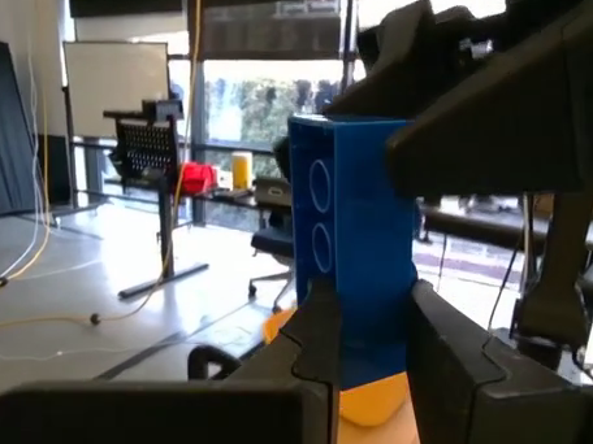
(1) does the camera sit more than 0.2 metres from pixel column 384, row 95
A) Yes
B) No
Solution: B) No
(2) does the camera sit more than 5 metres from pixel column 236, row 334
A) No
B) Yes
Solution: A) No
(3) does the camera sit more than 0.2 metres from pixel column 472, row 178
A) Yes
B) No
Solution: B) No
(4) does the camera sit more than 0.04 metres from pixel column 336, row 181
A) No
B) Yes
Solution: B) Yes
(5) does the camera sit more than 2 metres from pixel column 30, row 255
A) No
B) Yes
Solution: B) Yes
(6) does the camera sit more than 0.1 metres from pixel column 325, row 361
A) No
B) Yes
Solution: A) No
